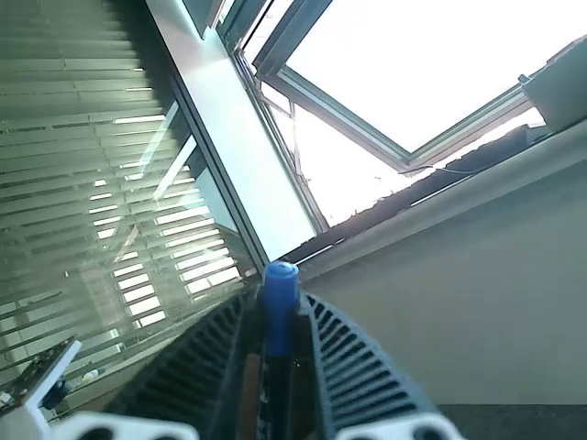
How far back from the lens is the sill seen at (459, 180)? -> approximately 42.9 cm
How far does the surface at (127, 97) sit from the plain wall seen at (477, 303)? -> approximately 76.6 cm
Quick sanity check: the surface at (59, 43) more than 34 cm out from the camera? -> yes
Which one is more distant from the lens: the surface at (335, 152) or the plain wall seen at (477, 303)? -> the surface at (335, 152)
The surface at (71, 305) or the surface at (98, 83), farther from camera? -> the surface at (98, 83)
